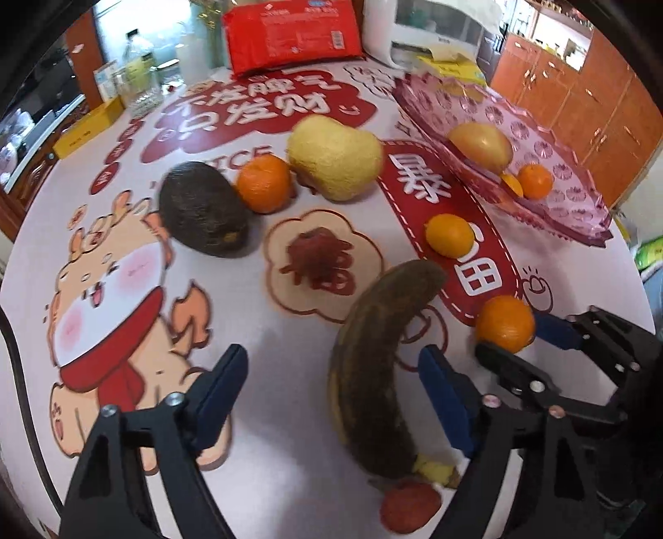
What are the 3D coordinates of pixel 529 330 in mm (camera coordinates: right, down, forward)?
(121, 30, 118)

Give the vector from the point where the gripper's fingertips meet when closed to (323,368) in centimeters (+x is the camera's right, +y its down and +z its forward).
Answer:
(-0.3, 1.5, 1.1)

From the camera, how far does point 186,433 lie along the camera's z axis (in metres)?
0.057

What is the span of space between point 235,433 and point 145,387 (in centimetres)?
7.0

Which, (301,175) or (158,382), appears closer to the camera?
(158,382)

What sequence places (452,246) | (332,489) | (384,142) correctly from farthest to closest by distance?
1. (384,142)
2. (452,246)
3. (332,489)

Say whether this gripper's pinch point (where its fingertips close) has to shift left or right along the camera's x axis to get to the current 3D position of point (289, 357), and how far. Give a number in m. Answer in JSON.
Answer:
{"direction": "left", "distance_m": 0.024}

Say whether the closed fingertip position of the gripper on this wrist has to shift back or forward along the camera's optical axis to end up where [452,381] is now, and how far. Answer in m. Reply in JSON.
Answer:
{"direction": "back", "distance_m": 0.049}

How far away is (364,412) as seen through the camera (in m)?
0.105

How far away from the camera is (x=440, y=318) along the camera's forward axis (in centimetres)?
15.7

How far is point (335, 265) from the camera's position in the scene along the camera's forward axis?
17.1 cm

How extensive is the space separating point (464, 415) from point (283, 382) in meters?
0.101

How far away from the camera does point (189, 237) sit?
14.1 centimetres

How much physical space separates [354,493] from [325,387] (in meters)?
0.069

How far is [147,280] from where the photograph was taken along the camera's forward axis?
0.524ft

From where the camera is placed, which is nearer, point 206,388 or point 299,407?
point 206,388

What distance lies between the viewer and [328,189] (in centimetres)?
16.8

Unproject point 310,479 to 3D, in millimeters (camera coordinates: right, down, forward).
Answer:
(-11, 111, 111)

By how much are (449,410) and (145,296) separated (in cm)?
20.0

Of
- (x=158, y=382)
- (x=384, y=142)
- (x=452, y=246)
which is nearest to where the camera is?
(x=158, y=382)

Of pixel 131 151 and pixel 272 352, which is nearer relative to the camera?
pixel 272 352

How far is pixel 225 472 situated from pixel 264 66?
1.843 ft

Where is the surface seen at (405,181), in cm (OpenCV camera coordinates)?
(6.9, -9.2, 21.5)

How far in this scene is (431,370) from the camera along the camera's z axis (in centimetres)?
9.5

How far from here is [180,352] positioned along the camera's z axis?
139 mm

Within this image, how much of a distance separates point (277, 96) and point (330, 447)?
0.409m

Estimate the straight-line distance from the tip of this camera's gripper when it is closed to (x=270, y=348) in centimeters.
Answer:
3.8
